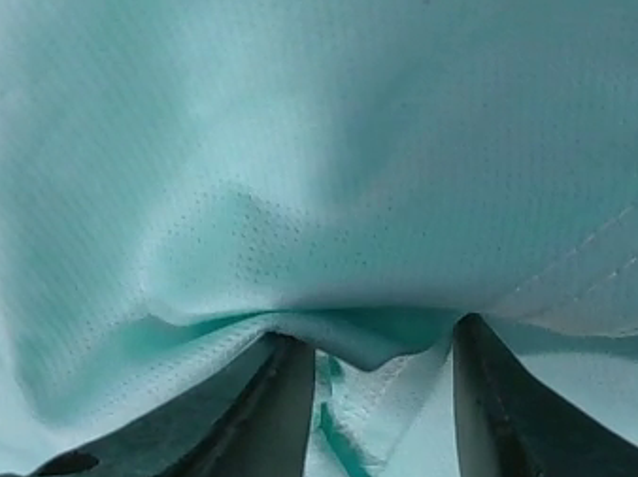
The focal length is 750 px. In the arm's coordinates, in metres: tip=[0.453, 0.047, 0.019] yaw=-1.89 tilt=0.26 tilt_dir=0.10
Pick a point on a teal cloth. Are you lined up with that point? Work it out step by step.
Teal cloth: pixel (176, 72)
Spot straight below the gripper: (380, 325)
Gap right in the picture ≈ -0.032 m
Gap up in the picture ≈ 0.054 m
Picture right, in the arm's axes = (cos(yaw), sin(yaw)) = (cos(-1.89), sin(-1.89)) = (-0.314, -0.949)
Picture up, in the arm's axes = (-sin(yaw), cos(yaw)) = (0.949, -0.314)
Move = gap right · picture right + gap up · picture up = -0.032 · (-0.314, -0.949) + 0.054 · (0.949, -0.314) = (0.061, 0.013) m
New position = tip + move = (0.453, 0.047) + (0.061, 0.013) = (0.514, 0.060) m
Length of the move = √(0.061² + 0.013²) = 0.062 m
Lined up (within 0.02 m)? 0.062 ≥ 0.02, so no
